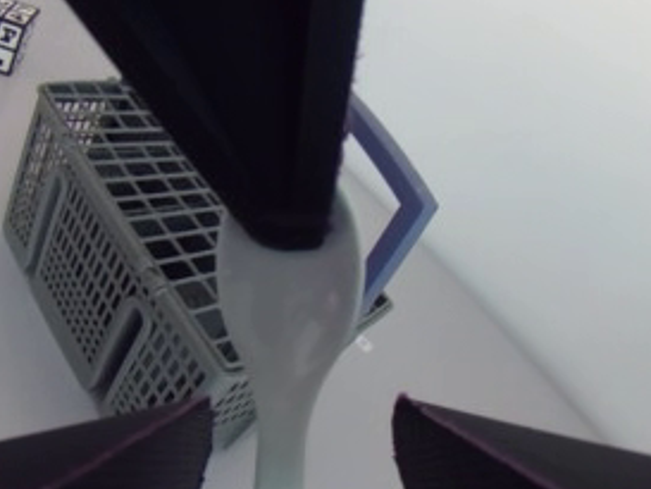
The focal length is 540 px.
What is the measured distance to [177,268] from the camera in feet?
0.832

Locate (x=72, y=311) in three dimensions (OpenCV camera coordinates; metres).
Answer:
(-0.149, 0.038, 0.294)

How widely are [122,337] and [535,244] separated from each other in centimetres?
56.1

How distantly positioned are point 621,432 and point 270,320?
72.2 cm

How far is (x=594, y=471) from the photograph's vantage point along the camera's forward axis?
0.198ft

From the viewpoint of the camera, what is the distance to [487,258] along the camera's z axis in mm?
713

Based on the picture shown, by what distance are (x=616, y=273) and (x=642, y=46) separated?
0.289 m

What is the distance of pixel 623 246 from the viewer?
2.013 feet

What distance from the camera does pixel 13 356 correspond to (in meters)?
0.283

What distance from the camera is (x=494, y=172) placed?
687 millimetres

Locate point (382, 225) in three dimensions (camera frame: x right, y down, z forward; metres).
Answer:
(0.075, -0.025, 0.711)

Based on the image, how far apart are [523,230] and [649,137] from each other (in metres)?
0.209

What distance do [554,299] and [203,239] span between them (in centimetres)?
54.5

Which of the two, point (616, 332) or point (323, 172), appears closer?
point (323, 172)

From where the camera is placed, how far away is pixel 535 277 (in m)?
0.682

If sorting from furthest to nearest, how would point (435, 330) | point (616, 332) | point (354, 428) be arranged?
point (616, 332), point (435, 330), point (354, 428)

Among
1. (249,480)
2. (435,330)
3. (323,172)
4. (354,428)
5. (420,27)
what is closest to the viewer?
(323,172)

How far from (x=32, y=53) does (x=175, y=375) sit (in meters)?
0.486

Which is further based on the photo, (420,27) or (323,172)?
(420,27)

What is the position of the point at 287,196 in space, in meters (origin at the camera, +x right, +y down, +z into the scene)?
(-0.006, -0.008, 0.085)

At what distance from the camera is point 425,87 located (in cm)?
71.4

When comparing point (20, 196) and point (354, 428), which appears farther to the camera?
point (354, 428)

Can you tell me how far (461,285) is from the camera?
72.5cm
